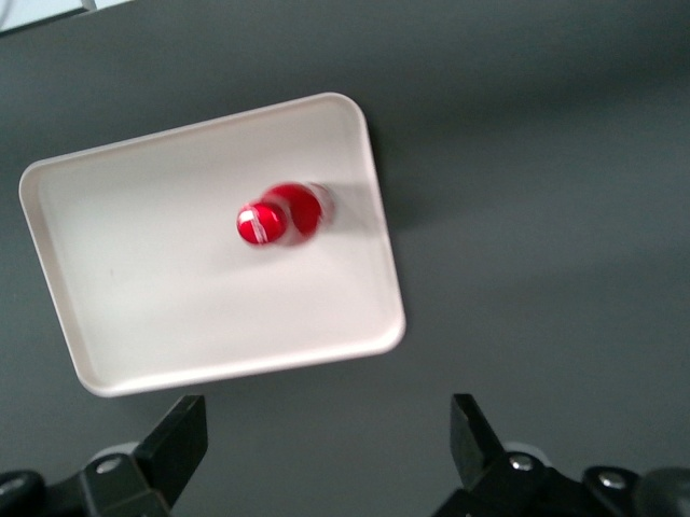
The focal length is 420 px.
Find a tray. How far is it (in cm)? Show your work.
Position in the image: (161, 312)
Opposite edges: (49, 286), (383, 217)
Span in the image = √((383 − 49)² + (286 − 217)²) = 341 px
Physical span ≈ 35.6 cm
Depth = focal length × physical span / span in the image = 420 × 35.6 / 341 = 43.8 cm
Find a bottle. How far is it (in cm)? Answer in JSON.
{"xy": [278, 214], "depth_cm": 30.0}
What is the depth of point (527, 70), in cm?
37.4
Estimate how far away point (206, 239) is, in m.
0.417
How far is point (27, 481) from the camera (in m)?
0.095
